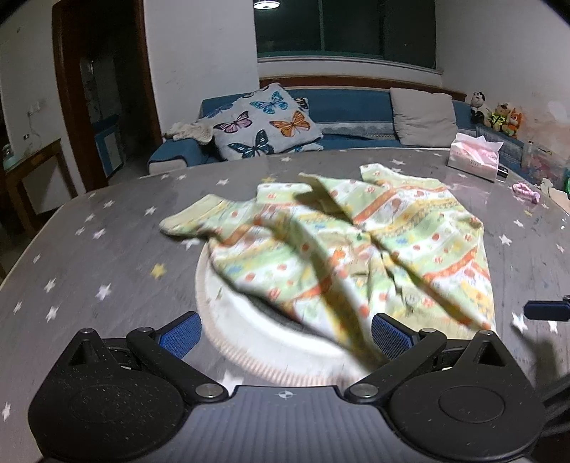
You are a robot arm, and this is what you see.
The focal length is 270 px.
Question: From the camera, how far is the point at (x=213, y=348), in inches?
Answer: 8.0 inches

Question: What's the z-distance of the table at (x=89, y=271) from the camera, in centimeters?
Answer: 28.7 centimeters

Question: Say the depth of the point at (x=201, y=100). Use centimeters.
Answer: 162.8 centimeters

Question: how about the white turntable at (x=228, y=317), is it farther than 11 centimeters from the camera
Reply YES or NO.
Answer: YES

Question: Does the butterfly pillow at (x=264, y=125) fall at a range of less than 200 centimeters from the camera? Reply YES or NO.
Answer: YES

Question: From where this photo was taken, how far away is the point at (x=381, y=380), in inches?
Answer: 2.5 inches

